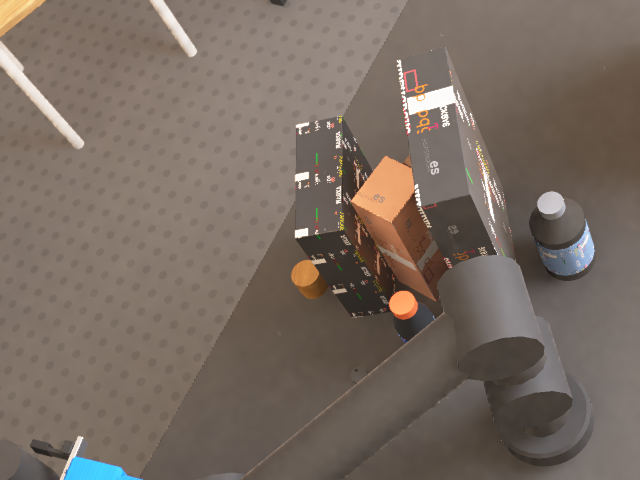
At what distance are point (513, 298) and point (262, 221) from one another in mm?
1718

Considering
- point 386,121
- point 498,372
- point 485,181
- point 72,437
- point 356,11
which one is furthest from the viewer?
point 356,11

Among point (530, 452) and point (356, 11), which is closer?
point (530, 452)

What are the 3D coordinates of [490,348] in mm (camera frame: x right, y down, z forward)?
(159, 101, 1133)

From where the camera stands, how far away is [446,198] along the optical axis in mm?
1240

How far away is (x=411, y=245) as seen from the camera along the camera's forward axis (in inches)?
56.06

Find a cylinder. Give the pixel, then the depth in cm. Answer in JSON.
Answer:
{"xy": [308, 280], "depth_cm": 156.8}

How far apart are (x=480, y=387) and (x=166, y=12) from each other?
184.2 centimetres

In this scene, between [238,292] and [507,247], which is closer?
[507,247]

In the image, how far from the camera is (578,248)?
1.427 metres

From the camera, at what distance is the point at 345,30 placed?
9.976 ft

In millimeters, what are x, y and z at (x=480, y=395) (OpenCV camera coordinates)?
(191, 185, 1449)

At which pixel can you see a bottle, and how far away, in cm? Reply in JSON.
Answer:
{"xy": [562, 237], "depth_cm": 140.4}

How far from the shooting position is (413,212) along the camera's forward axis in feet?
4.579

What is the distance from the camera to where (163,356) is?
107.89 inches

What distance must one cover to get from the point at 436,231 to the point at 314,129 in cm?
24.7

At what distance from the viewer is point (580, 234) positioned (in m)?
1.411

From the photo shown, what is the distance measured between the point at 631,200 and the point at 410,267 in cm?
29.1

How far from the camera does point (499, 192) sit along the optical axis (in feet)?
5.012
